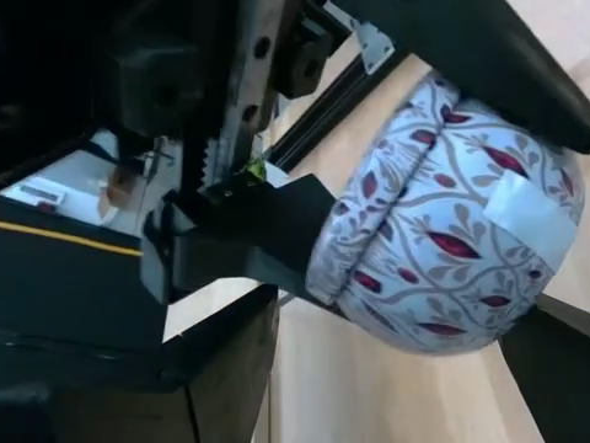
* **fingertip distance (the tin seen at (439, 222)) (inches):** 1.9
